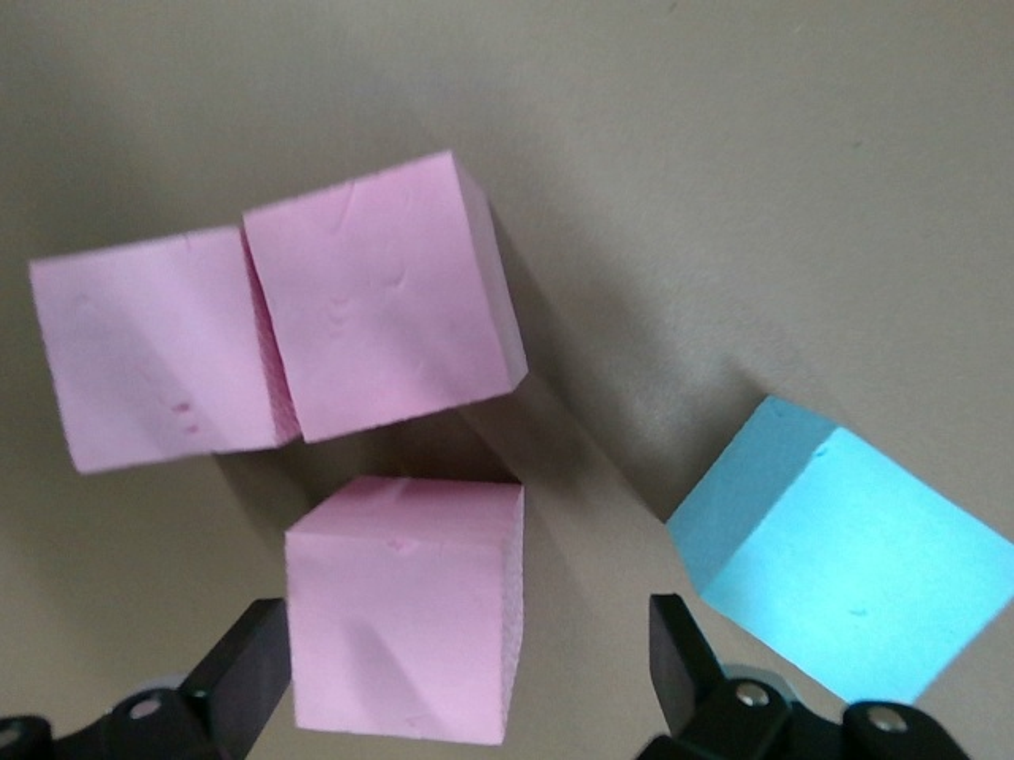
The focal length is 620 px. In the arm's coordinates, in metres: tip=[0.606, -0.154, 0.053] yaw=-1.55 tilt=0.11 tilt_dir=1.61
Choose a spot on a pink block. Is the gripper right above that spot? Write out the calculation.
Pink block: pixel (406, 616)
Spot straight below the gripper: (470, 605)
Error right in the image ≈ -0.017 m
Error up in the image ≈ -0.003 m
Image right, in the arm's axes = (cos(yaw), sin(yaw)) = (cos(-1.55), sin(-1.55)) = (0.021, -1.000)
Image up, in the arm's axes = (-sin(yaw), cos(yaw)) = (1.000, 0.021)
Move = error right × image right + error up × image up = -0.017 × (0.021, -1.000) + (-0.003) × (1.000, 0.021) = (-0.003, 0.017) m
Goal = tip + move = (0.606, -0.154) + (-0.003, 0.017) = (0.603, -0.137) m
Length of the move = √((-0.003)² + 0.017²) = 0.017 m
Lined up (within 0.02 m)? 0.017 < 0.02, so yes
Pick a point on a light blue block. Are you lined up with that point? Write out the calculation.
Light blue block: pixel (808, 537)
Spot straight below the gripper: (470, 605)
Error right in the image ≈ 0.085 m
Error up in the image ≈ 0.021 m
Image right, in the arm's axes = (cos(yaw), sin(yaw)) = (cos(-1.55), sin(-1.55)) = (0.021, -1.000)
Image up, in the arm's axes = (-sin(yaw), cos(yaw)) = (1.000, 0.021)
Move = error right × image right + error up × image up = 0.085 × (0.021, -1.000) + 0.021 × (1.000, 0.021) = (0.023, -0.085) m
Goal = tip + move = (0.606, -0.154) + (0.023, -0.085) = (0.629, -0.239) m
Length of the move = √(0.023² + (-0.085)²) = 0.088 m
Lined up (within 0.02 m)? 0.088 ≥ 0.02, so no
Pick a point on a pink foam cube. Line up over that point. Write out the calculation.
Pink foam cube: pixel (156, 325)
Spot straight below the gripper: (470, 605)
Error right in the image ≈ -0.085 m
Error up in the image ≈ 0.077 m
Image right, in the arm's axes = (cos(yaw), sin(yaw)) = (cos(-1.55), sin(-1.55)) = (0.021, -1.000)
Image up, in the arm's axes = (-sin(yaw), cos(yaw)) = (1.000, 0.021)
Move = error right × image right + error up × image up = -0.085 × (0.021, -1.000) + 0.077 × (1.000, 0.021) = (0.075, 0.087) m
Goal = tip + move = (0.606, -0.154) + (0.075, 0.087) = (0.681, -0.067) m
Length of the move = √(0.075² + 0.087²) = 0.115 m
Lined up already (within 0.02 m)? 0.115 ≥ 0.02, so no
